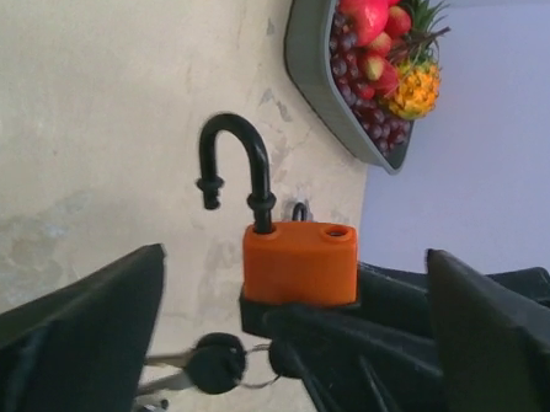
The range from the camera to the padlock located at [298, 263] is 17.2 cm.
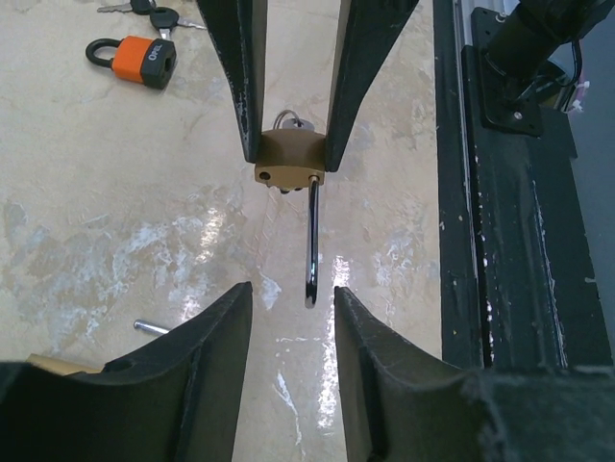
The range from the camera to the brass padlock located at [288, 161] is 15.7 cm.
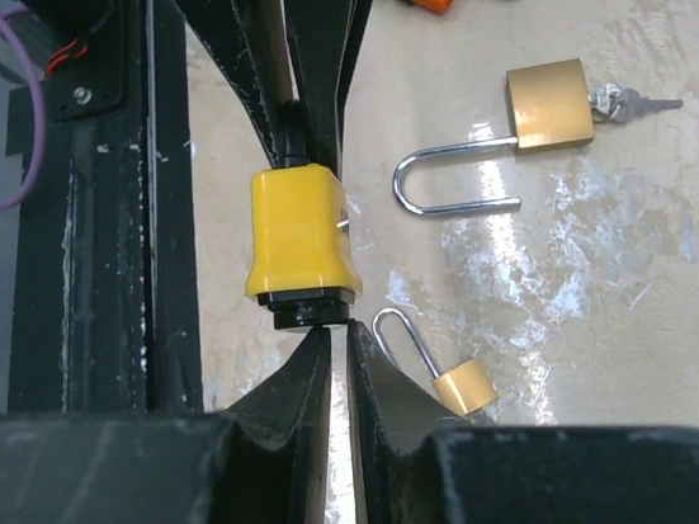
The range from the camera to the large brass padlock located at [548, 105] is 31.1 cm.
